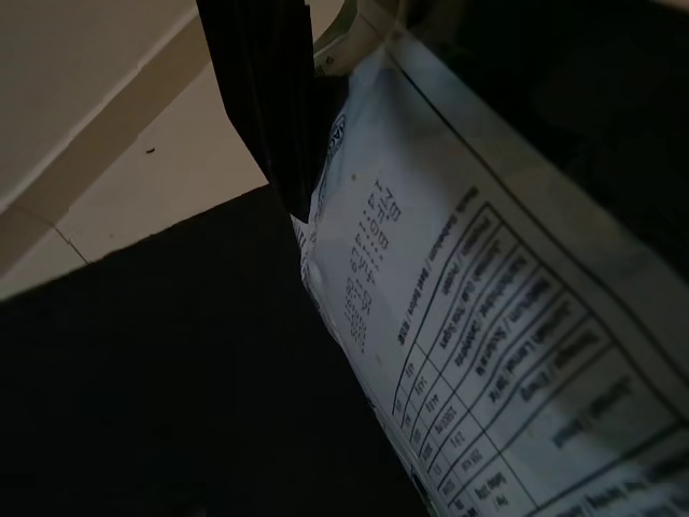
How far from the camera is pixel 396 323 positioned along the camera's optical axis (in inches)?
3.11

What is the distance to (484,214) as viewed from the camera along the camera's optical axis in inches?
2.90

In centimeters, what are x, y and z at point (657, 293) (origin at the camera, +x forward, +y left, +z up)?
(5.8, -4.3, -0.4)

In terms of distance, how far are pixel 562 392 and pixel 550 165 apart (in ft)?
0.121

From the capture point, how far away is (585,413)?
66 millimetres

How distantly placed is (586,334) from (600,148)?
1.13 inches

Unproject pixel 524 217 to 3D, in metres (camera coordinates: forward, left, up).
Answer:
(0.072, -0.030, 0.008)

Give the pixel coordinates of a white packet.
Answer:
[464, 324]

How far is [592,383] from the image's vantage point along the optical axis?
0.214 feet

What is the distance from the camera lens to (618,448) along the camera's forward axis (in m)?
0.063

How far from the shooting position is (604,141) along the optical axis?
6.4cm

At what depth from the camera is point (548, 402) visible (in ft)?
0.232

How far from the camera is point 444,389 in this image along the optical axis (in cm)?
7.5

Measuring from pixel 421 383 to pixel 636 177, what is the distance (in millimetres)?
48

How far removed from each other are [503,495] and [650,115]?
0.066 meters
